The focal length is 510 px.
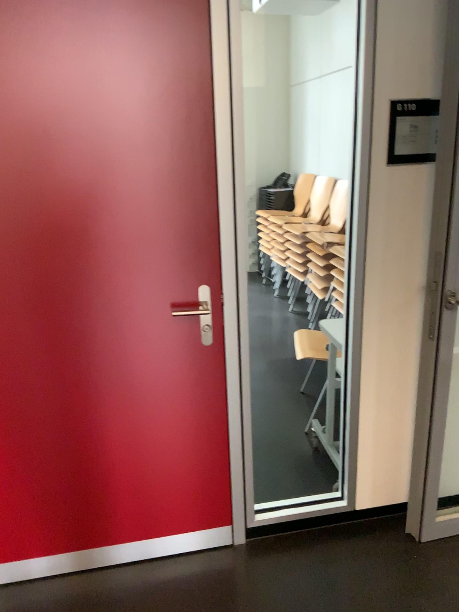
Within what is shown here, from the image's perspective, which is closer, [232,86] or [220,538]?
[232,86]

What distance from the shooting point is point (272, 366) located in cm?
367

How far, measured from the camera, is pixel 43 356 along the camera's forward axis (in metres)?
1.74

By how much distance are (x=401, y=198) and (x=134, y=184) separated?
3.08ft

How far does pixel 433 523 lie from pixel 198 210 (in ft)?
5.15

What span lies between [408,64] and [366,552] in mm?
1832

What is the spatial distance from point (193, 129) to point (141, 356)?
0.79 metres

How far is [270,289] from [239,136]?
2.03 meters

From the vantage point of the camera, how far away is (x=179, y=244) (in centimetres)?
173

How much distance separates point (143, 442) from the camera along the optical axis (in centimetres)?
191

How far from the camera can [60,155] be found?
157 centimetres

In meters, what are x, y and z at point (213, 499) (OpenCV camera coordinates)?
(-0.06, 0.81, 2.06)

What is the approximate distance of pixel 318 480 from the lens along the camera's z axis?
247cm

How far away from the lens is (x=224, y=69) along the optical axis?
1581mm

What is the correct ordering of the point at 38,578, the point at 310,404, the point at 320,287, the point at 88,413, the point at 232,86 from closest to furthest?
the point at 232,86 < the point at 88,413 < the point at 38,578 < the point at 310,404 < the point at 320,287

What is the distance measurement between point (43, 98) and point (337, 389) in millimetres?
1563

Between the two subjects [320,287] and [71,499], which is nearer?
[71,499]

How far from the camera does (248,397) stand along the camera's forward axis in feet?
10.9

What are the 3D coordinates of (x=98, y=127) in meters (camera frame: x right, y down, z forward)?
(-0.40, -0.53, 1.56)

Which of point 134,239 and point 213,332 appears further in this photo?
point 213,332

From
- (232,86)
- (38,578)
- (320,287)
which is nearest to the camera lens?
(232,86)

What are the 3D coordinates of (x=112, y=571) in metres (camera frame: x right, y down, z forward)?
(-0.46, 1.07, 2.01)

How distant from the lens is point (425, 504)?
6.69ft
